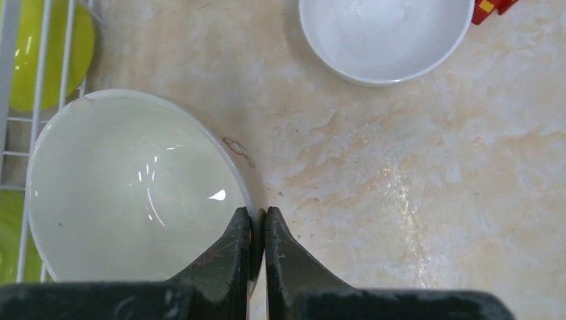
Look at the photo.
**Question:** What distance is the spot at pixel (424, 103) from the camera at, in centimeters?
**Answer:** 27.7

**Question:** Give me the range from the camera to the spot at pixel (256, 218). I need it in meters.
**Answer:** 0.127

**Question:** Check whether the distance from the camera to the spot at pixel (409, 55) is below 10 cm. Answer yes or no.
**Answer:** no

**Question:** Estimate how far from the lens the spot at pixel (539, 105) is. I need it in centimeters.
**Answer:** 26.7

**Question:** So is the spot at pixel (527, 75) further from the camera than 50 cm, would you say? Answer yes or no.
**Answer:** no

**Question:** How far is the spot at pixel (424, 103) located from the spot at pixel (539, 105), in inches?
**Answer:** 3.3

